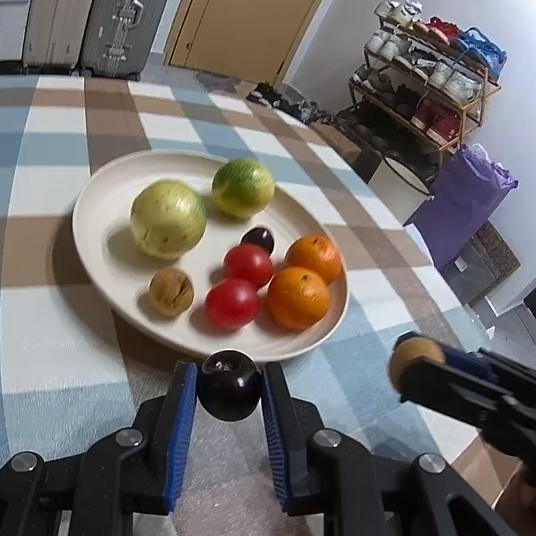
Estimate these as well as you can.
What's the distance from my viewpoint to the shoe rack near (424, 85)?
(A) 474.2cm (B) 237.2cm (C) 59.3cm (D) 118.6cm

(D)

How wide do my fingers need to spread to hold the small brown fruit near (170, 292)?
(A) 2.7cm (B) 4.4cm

(A)

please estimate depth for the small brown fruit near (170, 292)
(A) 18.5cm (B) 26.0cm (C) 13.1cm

(A)

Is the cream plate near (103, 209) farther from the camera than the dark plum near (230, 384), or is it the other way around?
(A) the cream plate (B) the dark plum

(A)

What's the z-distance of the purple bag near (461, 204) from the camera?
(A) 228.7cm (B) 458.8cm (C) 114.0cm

(C)

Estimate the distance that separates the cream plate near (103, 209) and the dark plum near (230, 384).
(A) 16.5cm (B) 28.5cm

(A)

